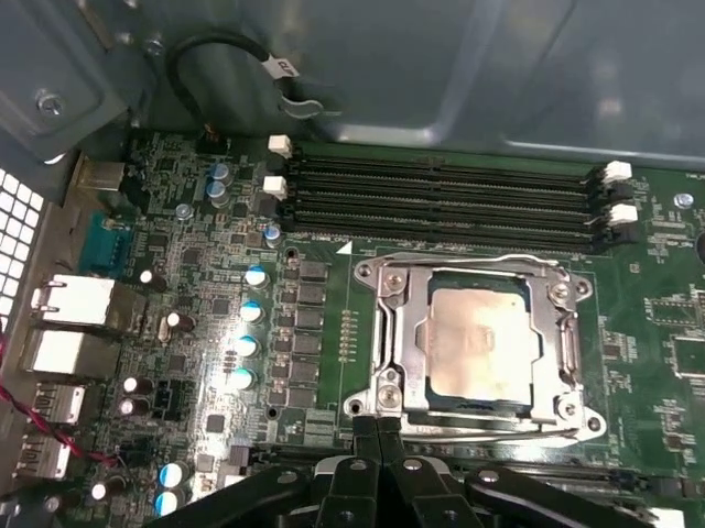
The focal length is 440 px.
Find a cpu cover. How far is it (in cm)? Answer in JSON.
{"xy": [474, 267], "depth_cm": 18.7}
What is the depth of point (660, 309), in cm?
18.6
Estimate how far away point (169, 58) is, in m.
0.15
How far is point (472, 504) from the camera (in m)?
0.10
